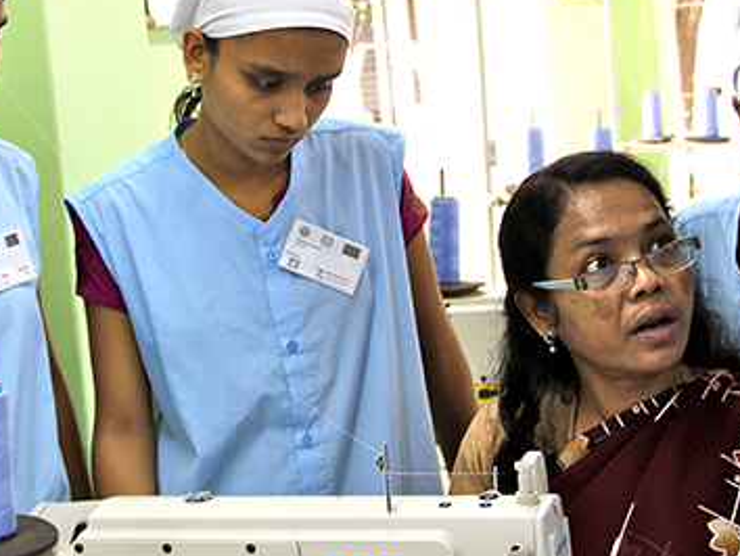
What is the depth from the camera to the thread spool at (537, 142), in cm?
464.5
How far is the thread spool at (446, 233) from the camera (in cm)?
341.4
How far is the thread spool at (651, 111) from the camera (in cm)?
564.5
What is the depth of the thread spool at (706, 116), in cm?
560.9
